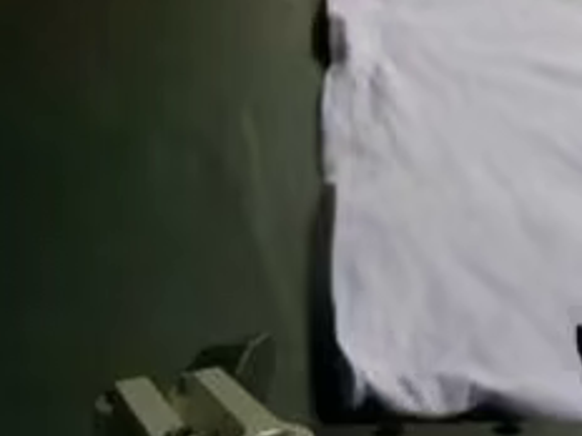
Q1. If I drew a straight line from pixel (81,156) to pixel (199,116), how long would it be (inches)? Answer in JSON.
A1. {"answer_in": 2.1}

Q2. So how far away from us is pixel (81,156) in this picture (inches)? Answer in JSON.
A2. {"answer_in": 12.2}

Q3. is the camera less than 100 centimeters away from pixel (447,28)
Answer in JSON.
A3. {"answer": true}

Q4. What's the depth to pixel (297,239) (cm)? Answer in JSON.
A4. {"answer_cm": 29.9}

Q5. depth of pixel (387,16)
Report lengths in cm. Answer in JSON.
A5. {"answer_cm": 42.8}

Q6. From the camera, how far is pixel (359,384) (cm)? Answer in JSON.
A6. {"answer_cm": 25.1}

